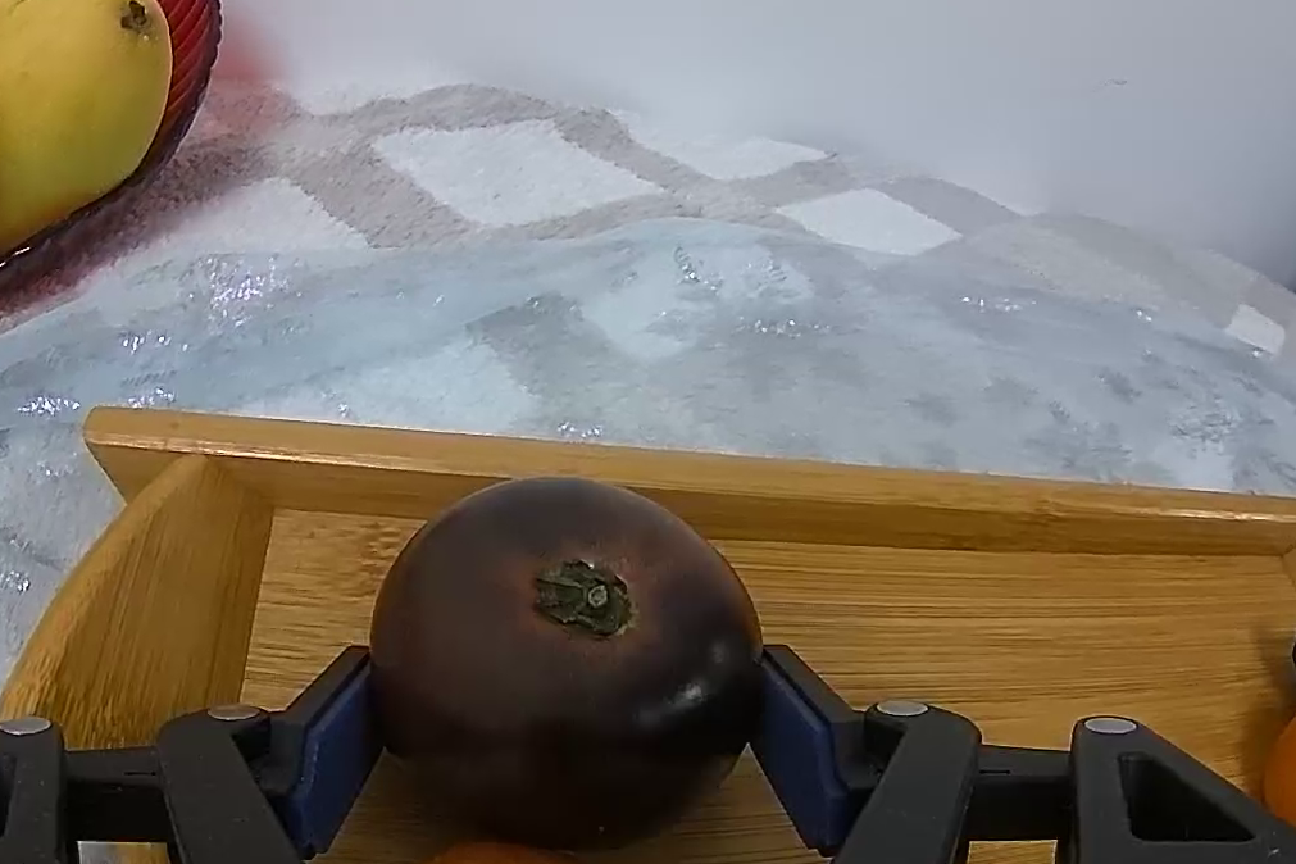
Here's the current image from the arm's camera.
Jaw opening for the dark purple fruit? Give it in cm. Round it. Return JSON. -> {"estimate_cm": 6}
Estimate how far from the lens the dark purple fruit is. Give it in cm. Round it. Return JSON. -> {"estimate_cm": 13}
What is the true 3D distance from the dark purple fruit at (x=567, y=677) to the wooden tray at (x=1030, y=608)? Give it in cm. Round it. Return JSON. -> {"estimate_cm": 15}
